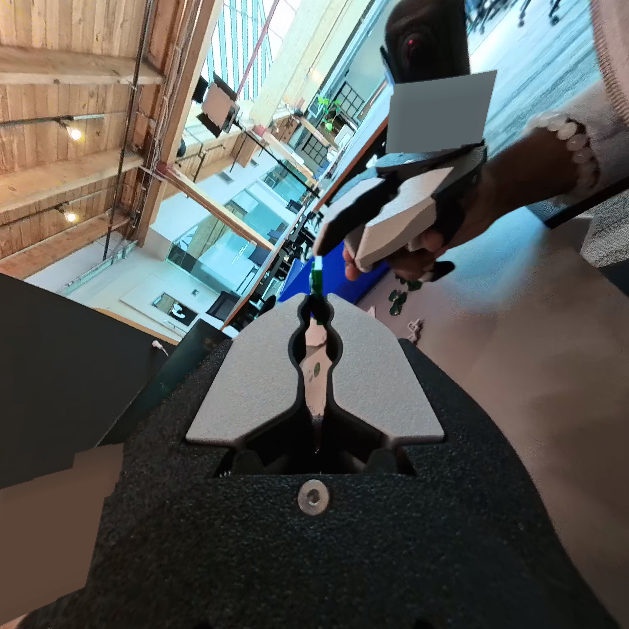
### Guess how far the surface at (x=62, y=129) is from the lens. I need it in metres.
3.047 metres

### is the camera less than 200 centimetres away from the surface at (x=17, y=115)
no

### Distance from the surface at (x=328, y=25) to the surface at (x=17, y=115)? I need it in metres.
4.869 metres

